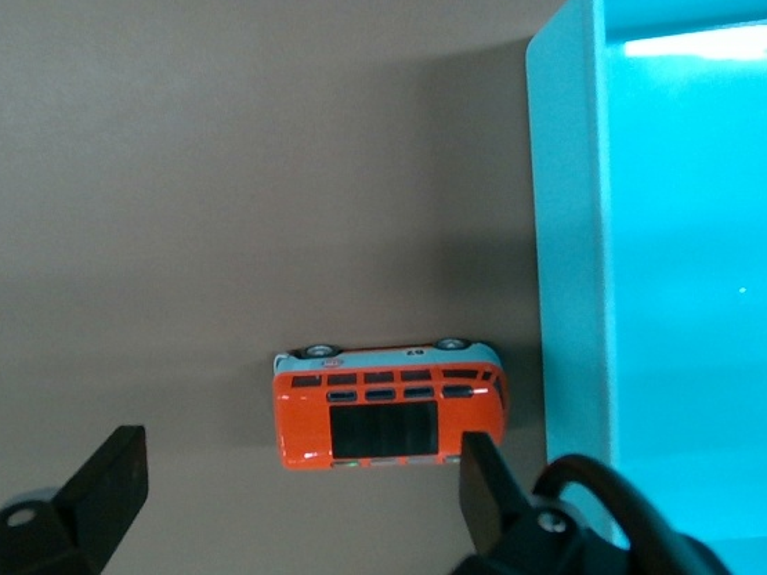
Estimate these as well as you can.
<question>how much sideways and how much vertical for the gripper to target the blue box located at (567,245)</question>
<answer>Right: 10.8 centimeters, up: 5.2 centimeters</answer>
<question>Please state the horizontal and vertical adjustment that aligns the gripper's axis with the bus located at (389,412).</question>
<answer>Right: 3.4 centimeters, down: 2.8 centimeters</answer>
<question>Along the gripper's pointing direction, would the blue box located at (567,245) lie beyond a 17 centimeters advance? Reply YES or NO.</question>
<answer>NO</answer>
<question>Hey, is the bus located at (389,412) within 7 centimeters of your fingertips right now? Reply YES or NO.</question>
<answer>NO</answer>
